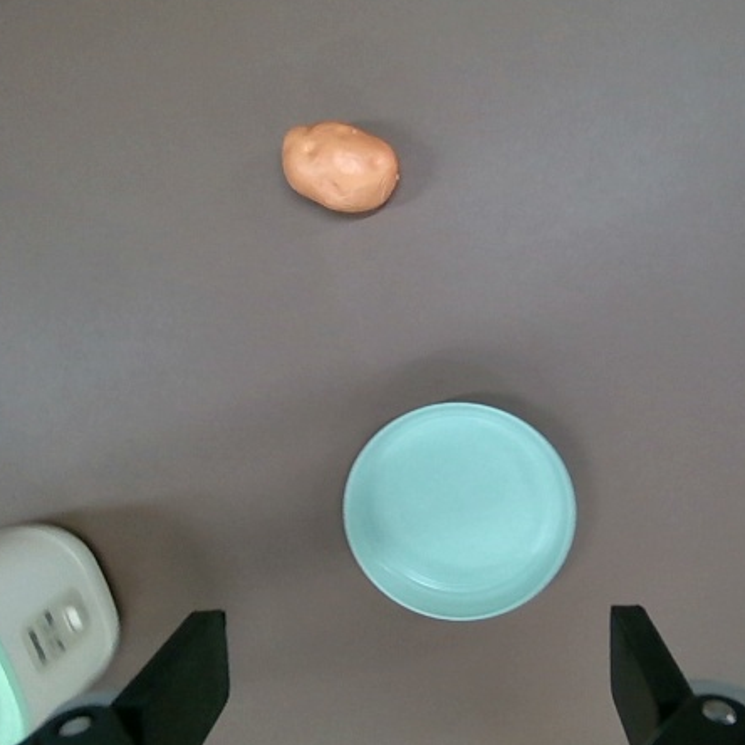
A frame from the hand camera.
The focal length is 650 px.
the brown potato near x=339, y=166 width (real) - 6.4 centimetres
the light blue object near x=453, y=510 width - 20.0 centimetres
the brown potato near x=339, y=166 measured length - 9.1 centimetres
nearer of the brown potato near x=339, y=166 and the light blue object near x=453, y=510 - The brown potato
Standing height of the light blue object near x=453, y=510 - 2.1 centimetres
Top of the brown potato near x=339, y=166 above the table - 5.7 centimetres
